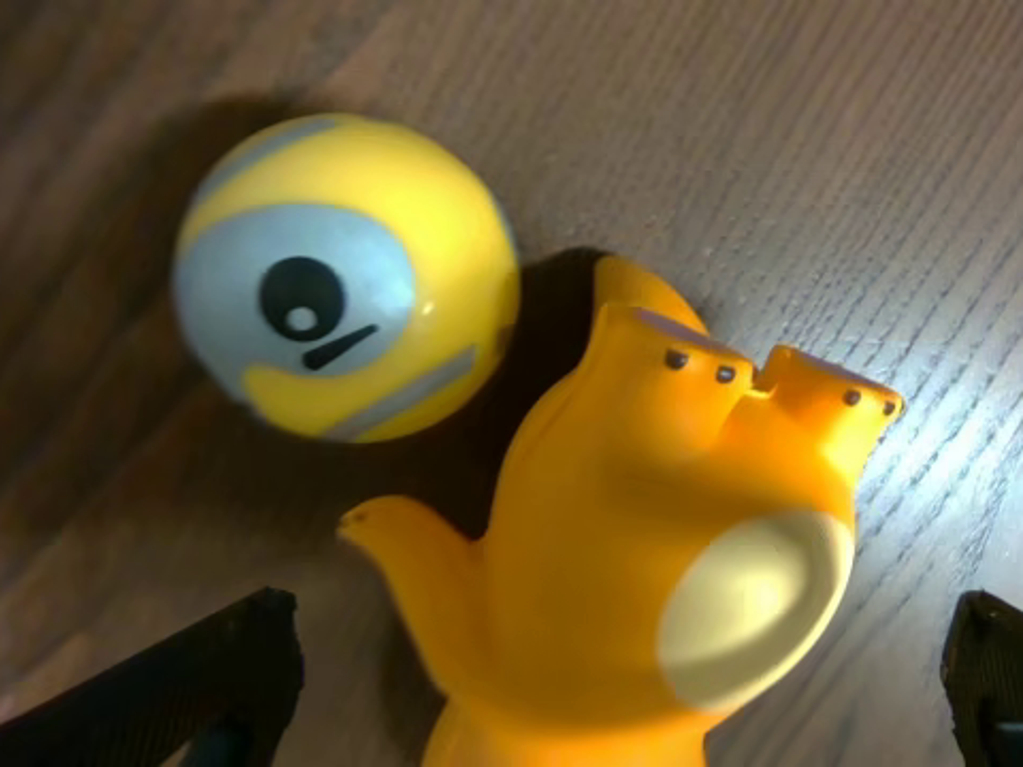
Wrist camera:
Q: Width of the ball please. Measure in centimetres.
A: About 5.5 centimetres
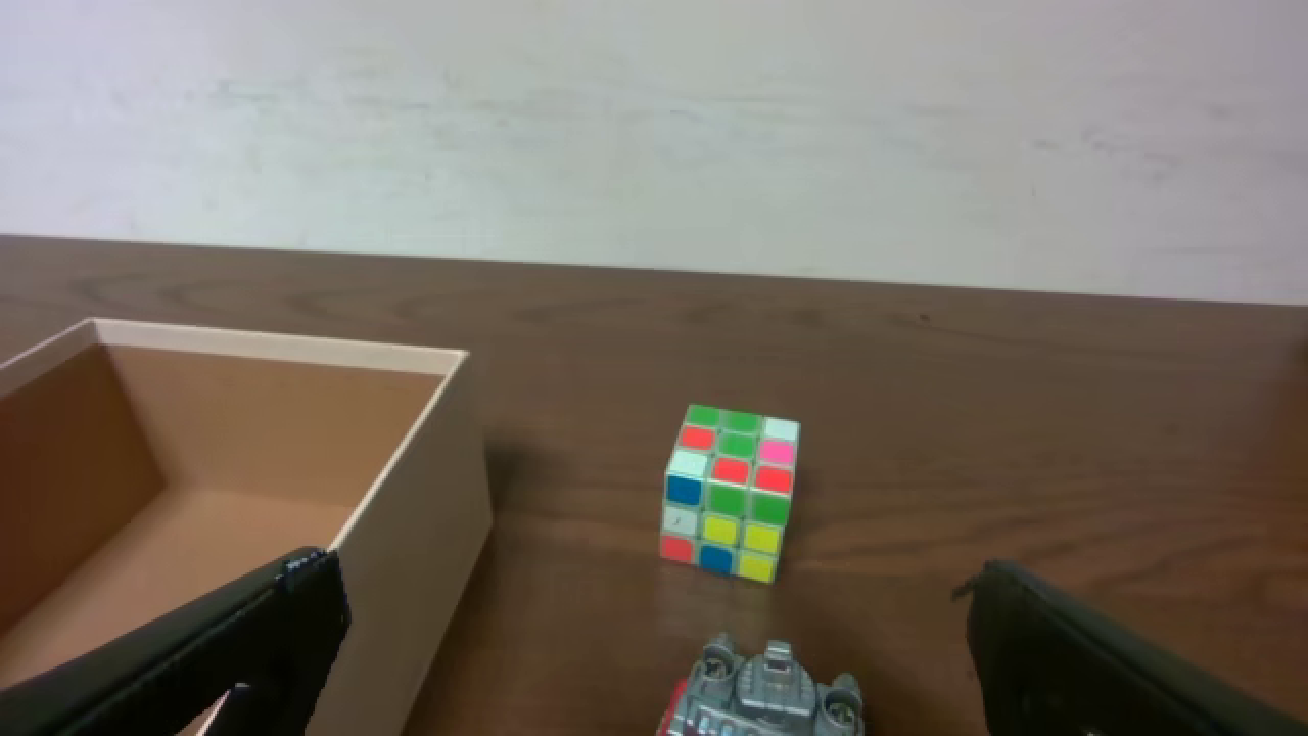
Q: Width of the colour cube please. Measure in centimetres.
A: About 5.4 centimetres
